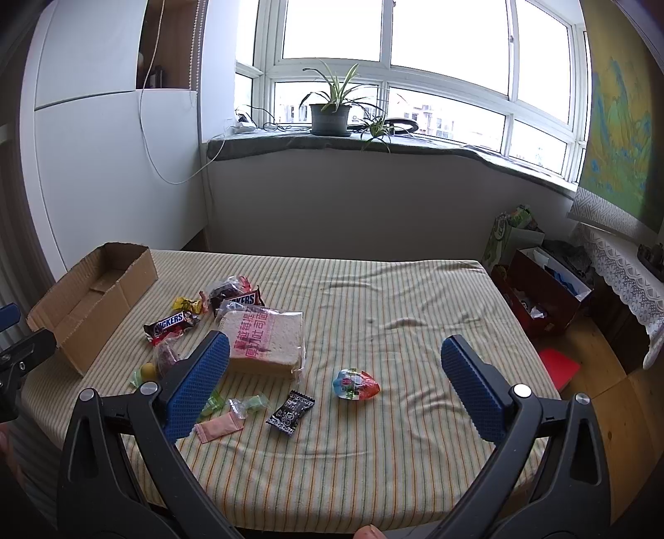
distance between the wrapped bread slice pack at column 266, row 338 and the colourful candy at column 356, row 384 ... 109 mm.
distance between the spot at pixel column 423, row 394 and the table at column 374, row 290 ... 191 mm.
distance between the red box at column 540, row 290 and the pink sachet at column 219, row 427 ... 859 mm.
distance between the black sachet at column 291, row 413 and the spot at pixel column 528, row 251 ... 892 mm.
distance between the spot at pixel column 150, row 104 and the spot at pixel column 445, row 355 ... 784 mm.
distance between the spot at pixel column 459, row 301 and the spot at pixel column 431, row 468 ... 272 mm.
